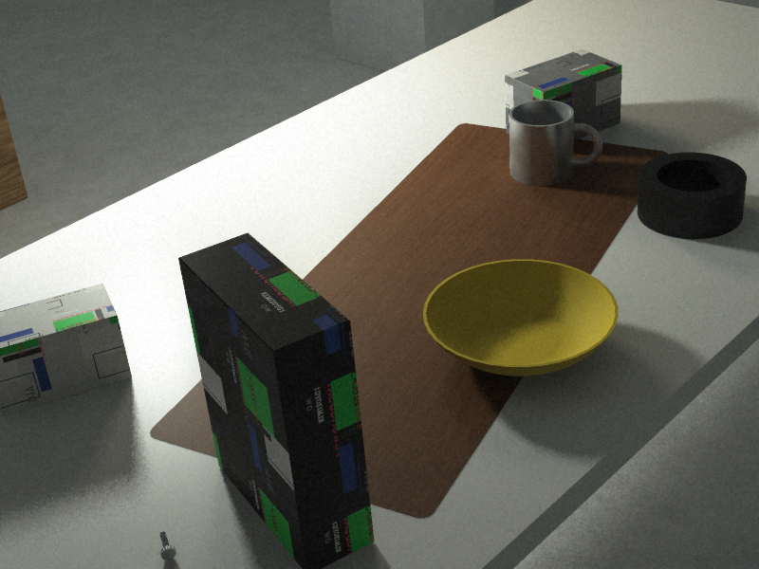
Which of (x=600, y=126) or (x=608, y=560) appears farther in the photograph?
(x=608, y=560)

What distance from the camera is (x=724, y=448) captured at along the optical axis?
205.6cm

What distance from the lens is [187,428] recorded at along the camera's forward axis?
3.523ft

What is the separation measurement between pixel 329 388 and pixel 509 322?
0.37 m

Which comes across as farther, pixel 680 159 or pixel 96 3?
pixel 96 3

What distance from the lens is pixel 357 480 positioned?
893mm

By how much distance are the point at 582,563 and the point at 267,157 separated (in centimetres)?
82.3

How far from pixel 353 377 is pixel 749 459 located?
1.37 meters

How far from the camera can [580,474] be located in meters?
0.98

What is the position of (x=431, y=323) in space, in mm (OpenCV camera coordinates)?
(49, 37, 1127)

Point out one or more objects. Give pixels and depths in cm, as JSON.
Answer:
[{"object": "bowl", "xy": [520, 316], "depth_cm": 117.7}]

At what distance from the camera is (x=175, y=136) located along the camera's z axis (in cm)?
333.8

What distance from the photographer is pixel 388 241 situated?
133.0cm

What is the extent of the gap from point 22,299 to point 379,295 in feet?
1.28

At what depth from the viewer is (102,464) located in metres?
1.04

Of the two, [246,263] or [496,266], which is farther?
[496,266]

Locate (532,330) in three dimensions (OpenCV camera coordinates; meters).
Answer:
(0.149, 0.045, 1.155)

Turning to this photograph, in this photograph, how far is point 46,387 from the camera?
1.11m
